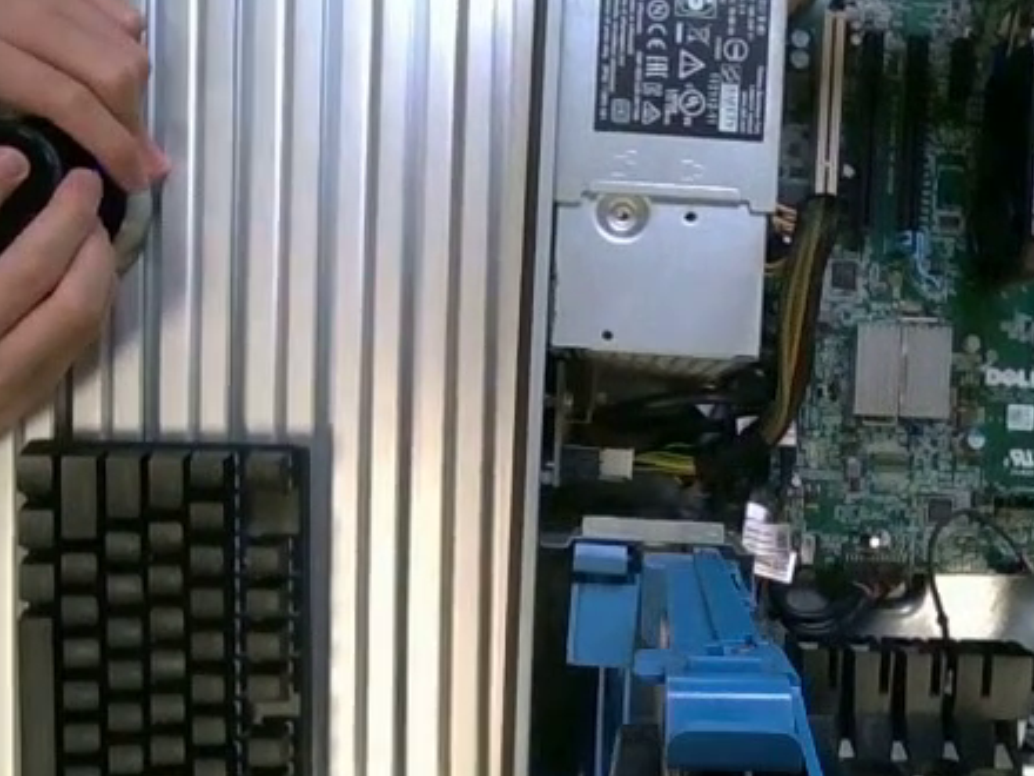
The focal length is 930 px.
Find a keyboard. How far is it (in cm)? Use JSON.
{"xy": [163, 572], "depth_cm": 40.7}
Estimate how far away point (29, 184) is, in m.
0.388
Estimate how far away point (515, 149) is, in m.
0.443
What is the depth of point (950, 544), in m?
0.436
